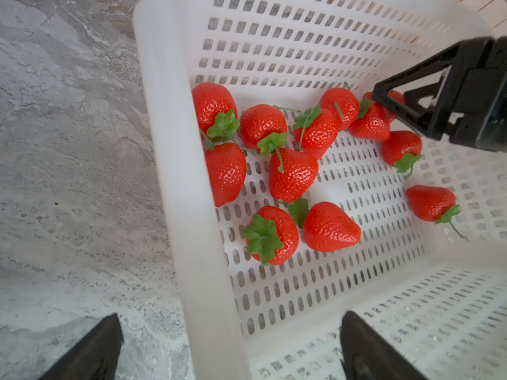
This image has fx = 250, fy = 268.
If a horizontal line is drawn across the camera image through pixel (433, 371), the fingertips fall above it.
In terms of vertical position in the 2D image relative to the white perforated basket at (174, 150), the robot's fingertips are further down.
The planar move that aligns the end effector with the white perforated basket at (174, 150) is 19 mm to the left and 60 mm up.
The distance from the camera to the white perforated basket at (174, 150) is 85 mm.
